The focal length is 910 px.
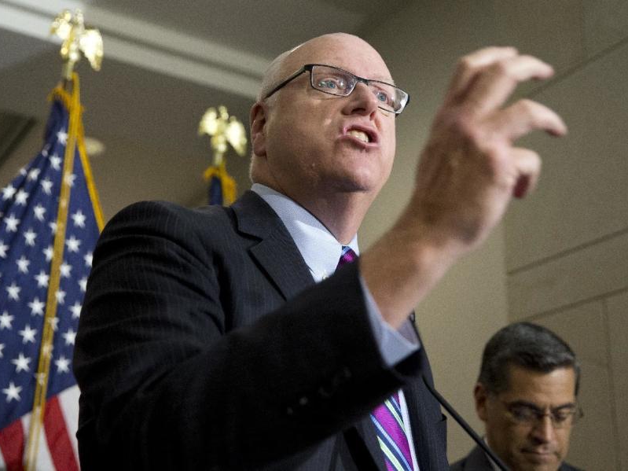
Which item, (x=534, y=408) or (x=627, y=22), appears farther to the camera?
(x=627, y=22)

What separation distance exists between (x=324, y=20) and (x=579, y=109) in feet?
7.78

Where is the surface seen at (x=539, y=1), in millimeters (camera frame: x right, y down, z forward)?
(1150, -1190, 4620)

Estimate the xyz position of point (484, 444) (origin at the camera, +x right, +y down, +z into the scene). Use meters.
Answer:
(0.27, 0.33, 1.43)

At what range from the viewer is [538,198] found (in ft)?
14.4

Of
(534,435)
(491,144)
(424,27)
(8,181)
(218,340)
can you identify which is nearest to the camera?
(491,144)

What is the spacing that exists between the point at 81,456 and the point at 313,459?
11.6 inches

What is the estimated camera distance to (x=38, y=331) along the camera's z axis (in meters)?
4.15

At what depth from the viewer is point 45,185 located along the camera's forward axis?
15.2ft

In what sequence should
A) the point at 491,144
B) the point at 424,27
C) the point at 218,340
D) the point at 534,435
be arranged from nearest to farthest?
the point at 491,144 → the point at 218,340 → the point at 534,435 → the point at 424,27

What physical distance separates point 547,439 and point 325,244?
1.93 metres

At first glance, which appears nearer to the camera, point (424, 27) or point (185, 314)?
point (185, 314)

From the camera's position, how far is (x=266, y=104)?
1957 mm

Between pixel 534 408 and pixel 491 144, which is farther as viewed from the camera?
pixel 534 408

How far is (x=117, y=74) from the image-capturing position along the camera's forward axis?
6.13 m

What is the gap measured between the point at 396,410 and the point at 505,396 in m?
1.96

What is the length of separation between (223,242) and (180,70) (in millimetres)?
5049

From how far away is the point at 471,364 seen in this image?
476 centimetres

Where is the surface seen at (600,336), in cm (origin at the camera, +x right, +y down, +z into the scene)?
(123, 43, 388)

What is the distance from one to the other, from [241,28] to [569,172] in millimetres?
2757

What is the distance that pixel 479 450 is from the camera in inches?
128

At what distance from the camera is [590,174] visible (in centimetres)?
410

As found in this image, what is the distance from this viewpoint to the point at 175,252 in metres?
1.21
